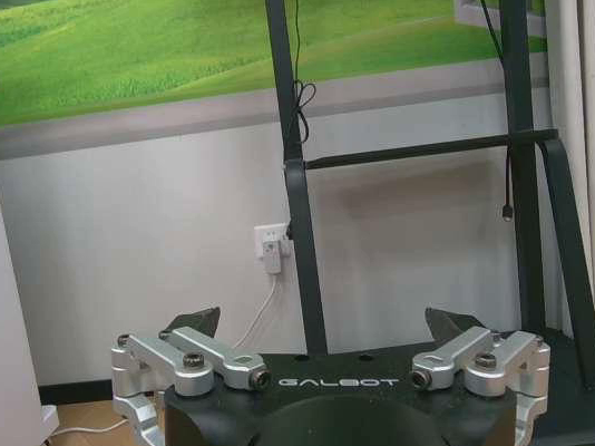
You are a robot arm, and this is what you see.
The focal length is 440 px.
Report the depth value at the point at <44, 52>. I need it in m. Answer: Roughly 1.097 m.
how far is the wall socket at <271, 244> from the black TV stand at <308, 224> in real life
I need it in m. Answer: Around 0.283 m.
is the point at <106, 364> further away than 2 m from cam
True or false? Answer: False.
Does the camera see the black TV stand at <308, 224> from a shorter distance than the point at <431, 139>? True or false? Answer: True.
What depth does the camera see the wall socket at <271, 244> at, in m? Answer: I'd say 1.120 m.
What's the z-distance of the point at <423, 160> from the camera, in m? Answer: Close to 1.095 m.
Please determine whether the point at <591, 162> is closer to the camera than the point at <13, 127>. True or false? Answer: True.
